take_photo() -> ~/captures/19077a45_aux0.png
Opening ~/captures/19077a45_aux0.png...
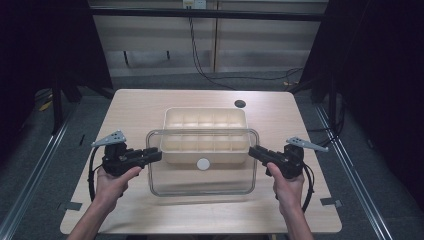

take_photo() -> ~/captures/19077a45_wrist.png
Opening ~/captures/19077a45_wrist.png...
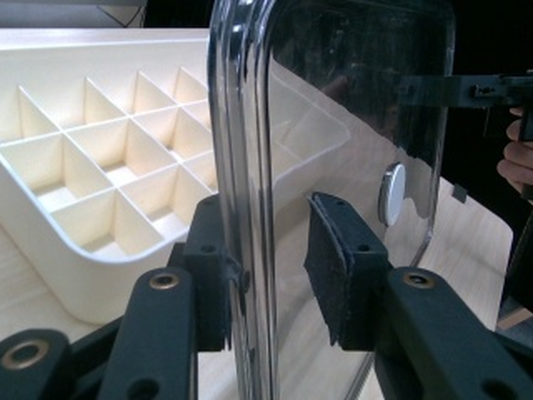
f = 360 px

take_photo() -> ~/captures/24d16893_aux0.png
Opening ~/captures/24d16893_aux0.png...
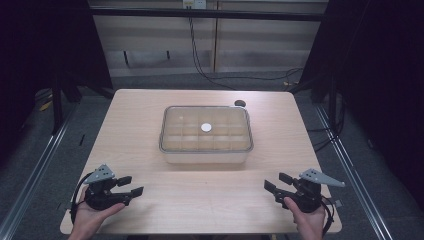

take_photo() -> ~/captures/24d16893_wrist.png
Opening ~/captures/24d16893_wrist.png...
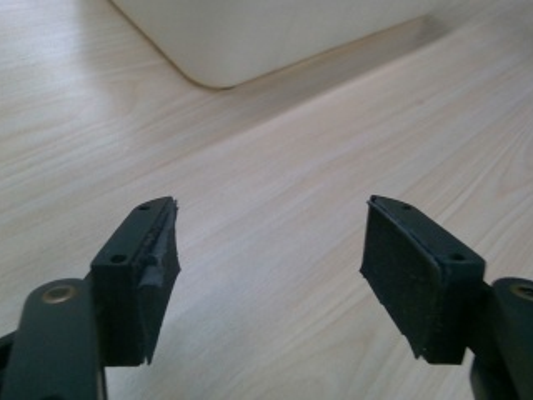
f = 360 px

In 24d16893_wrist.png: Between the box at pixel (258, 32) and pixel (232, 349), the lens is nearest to pixel (232, 349).
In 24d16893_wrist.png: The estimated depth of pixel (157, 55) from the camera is 0.23 m.
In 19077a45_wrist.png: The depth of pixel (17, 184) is 0.17 m.
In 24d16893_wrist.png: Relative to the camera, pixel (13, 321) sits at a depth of 0.13 m.
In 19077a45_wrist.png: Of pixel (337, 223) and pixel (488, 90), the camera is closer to pixel (337, 223).
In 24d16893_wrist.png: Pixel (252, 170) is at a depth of 0.20 m.
